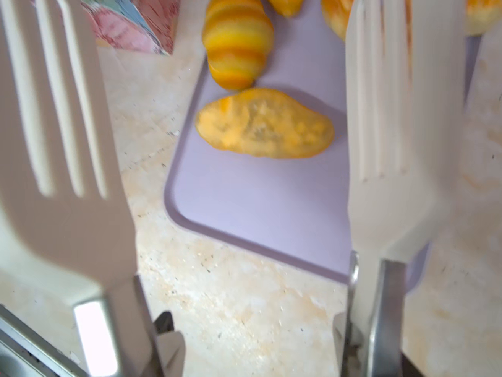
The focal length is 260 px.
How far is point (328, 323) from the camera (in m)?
0.259
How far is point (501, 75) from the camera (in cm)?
26.9
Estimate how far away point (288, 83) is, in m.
0.272
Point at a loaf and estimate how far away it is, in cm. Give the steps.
Location: (264, 127)
Edges: (196, 116), (334, 129)
Size in pixels = sqrt((334 - 196)^2 + (129 - 116)^2) = 139 px
Real size ≈ 12.9 cm
Distance = focal length * real size / size in pixels = 260 * 12.9 / 139 = 24.1 cm
